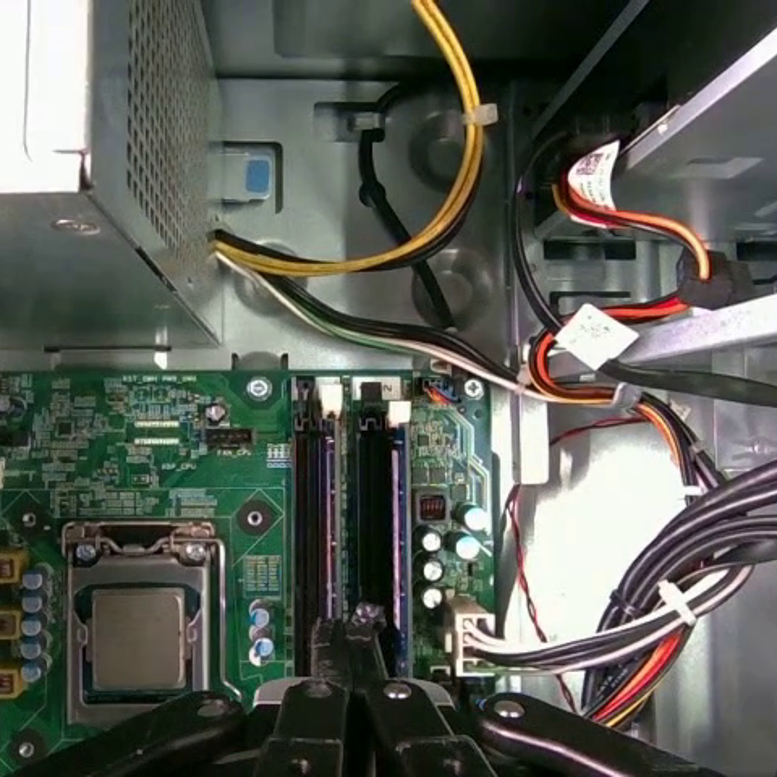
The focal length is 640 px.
> width of the silver square processor? Reply in plain English.
It's about 2.9 cm across.
> Calculate the distance from the silver square processor at (136, 622) to the motherboard at (36, 557). Reply in plain English.
Just about 4.0 cm.
> how far away is the silver square processor from the camera in this shot
Reply in plain English.
Maybe 20.6 cm.
